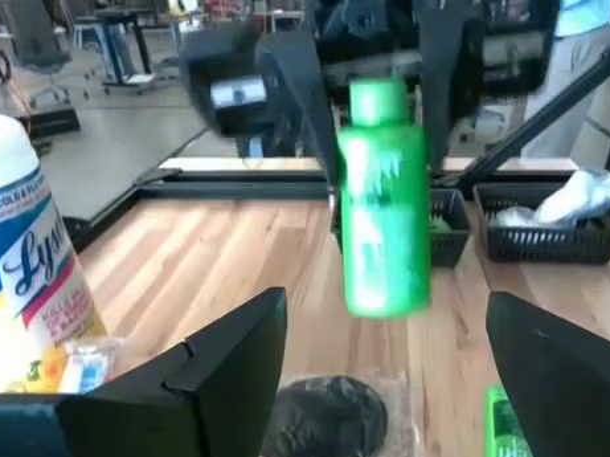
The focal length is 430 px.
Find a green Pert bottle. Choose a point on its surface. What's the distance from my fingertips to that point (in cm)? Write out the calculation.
Where the fingertips would meet: at (390, 316), depth ≈ 11.0 cm
Green Pert bottle: at (384, 187), depth ≈ 16.5 cm
Forward = object depth - fingertip depth = 16.5 - 11.0 = 5.5 cm
Right of the fingertips ≈ 0.3 cm
Down from the fingertips ≈ -4.0 cm
Distance = √(forward² + right² + down²) = √(5.5² + 0.3² + (-4.0)²) = 6.8 cm
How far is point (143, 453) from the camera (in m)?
0.045
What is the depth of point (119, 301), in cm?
45.7
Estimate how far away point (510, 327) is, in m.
0.094
